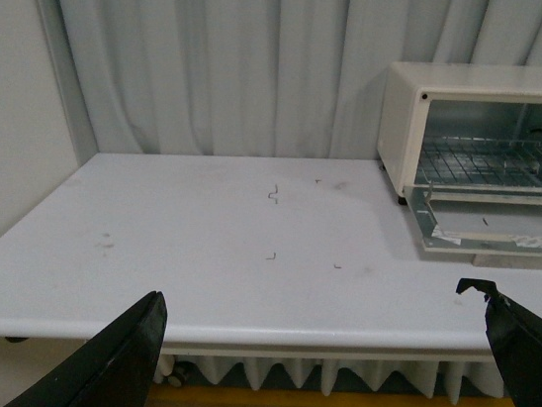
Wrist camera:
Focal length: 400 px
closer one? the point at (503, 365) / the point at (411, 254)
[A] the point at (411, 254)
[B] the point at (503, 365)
[B]
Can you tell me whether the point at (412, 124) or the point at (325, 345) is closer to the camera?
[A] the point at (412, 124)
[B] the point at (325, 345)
[B]
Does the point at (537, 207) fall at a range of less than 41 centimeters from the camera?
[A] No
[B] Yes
[A]
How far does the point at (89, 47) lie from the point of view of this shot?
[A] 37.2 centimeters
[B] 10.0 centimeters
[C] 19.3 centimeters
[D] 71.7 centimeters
[D]
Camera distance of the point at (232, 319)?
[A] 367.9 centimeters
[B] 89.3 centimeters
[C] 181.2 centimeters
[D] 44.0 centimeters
[D]
